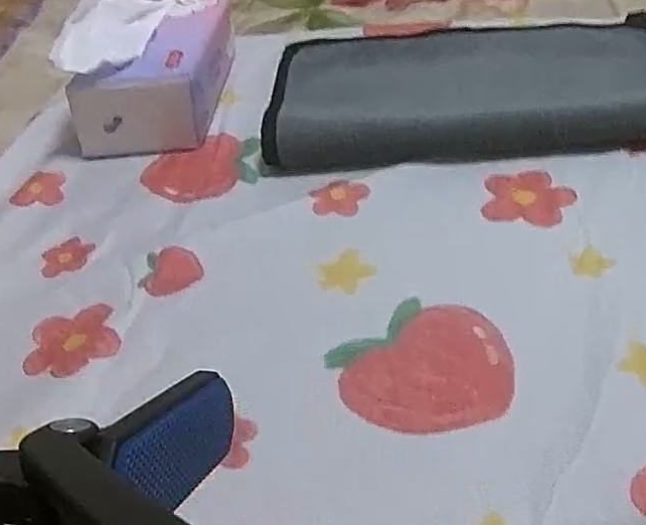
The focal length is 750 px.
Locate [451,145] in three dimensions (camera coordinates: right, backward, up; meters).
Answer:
(0.078, -0.448, 0.071)

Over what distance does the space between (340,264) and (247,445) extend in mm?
119

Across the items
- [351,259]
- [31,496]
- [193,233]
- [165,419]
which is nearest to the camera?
[31,496]

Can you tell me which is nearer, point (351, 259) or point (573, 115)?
point (351, 259)

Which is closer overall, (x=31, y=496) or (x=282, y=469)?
(x=31, y=496)

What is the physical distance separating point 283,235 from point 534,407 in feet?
0.57

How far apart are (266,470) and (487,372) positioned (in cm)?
10.5

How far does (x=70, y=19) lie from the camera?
19.58 inches

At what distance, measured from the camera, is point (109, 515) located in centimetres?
8.0

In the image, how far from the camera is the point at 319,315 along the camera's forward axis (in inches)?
14.31

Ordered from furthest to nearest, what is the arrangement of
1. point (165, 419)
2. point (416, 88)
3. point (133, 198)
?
point (416, 88), point (133, 198), point (165, 419)

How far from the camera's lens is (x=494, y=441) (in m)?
0.29

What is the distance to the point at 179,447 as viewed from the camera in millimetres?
128

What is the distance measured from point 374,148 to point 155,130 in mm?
152

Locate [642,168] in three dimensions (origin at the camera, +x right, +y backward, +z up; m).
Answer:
(0.194, -0.426, 0.057)

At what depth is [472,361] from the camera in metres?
0.33

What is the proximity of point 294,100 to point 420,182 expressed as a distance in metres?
0.12

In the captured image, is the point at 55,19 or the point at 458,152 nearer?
the point at 458,152

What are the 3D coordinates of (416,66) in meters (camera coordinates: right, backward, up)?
(0.066, -0.536, 0.144)

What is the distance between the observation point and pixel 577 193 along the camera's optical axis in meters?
0.41

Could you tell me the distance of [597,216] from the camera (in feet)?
1.29

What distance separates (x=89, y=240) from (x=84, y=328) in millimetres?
76

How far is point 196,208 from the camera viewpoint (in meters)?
0.44
